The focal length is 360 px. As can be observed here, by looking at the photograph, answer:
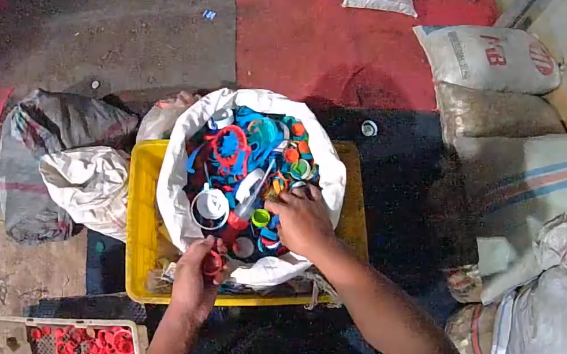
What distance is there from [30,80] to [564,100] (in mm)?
2892

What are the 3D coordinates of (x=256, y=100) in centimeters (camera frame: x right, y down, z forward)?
(-5.3, -15.2, 69.0)

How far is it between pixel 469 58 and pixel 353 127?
682mm

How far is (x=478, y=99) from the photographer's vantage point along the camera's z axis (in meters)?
1.401

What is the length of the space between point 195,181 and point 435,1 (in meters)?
1.977

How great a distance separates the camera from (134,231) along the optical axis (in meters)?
0.861

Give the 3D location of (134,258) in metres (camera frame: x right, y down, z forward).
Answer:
(-0.382, 0.212, 0.841)

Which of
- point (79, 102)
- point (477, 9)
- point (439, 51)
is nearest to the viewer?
point (79, 102)

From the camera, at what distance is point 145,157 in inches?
35.02

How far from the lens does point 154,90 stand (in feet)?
5.142

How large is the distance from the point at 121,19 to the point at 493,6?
2257 millimetres

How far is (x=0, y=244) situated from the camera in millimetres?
1337

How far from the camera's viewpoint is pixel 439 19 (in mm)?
1831

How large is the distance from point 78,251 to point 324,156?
1212 millimetres

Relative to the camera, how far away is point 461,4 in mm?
1817

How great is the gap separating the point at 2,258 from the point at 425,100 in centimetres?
226.6

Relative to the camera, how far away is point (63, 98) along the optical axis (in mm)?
1208

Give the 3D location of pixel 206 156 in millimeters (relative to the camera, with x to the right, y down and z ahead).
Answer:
(-150, -39, 675)

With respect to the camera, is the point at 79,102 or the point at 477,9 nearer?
the point at 79,102

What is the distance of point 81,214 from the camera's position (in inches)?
46.56

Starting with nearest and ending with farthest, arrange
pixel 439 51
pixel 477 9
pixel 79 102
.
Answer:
1. pixel 79 102
2. pixel 439 51
3. pixel 477 9

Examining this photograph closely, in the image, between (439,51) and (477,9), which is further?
(477,9)
